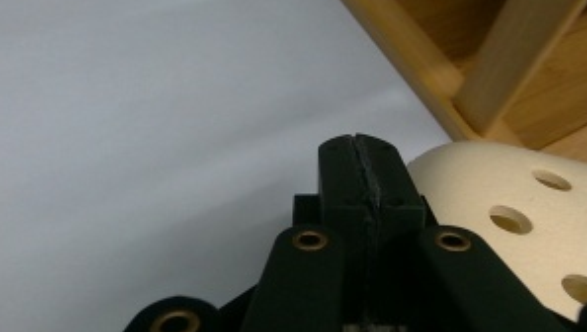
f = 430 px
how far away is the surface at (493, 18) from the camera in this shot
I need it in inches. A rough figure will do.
9 in.

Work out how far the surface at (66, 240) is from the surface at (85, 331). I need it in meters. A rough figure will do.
0.03 m.

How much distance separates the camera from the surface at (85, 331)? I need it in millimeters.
145 mm.

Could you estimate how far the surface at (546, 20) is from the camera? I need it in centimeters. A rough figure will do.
13 cm.

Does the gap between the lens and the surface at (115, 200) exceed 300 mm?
No.

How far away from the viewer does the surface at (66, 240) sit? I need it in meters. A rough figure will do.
0.16 m.

